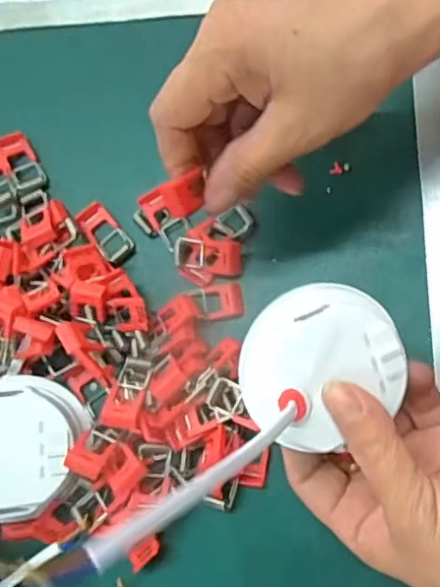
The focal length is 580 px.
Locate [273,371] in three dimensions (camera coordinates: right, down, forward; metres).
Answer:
(0.022, 0.031, 0.225)

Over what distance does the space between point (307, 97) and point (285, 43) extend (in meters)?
0.021

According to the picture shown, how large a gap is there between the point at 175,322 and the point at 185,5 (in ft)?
0.656

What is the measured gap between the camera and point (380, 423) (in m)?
0.215

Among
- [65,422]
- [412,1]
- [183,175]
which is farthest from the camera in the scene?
[65,422]

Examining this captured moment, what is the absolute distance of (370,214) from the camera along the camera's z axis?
0.320m

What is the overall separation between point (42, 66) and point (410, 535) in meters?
0.346

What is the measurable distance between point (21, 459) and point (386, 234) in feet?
0.718

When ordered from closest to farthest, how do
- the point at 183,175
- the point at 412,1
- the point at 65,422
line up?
the point at 412,1 → the point at 183,175 → the point at 65,422

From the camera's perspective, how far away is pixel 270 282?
1.069 ft

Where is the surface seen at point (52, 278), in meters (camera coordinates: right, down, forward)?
(-0.086, -0.008, 0.345)

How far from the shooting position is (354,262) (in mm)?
316

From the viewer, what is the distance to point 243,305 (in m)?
0.325

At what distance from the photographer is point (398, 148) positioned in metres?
0.320

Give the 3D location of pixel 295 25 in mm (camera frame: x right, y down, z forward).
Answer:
(31, -105, 226)

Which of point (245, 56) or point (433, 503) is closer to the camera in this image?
point (433, 503)

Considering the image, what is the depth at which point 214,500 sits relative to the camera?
30.2 centimetres

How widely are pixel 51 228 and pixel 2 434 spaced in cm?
11.4

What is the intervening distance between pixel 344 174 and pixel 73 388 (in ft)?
0.623

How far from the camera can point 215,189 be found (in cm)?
26.9

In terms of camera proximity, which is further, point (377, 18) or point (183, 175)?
point (183, 175)

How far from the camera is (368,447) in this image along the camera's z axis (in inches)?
8.36
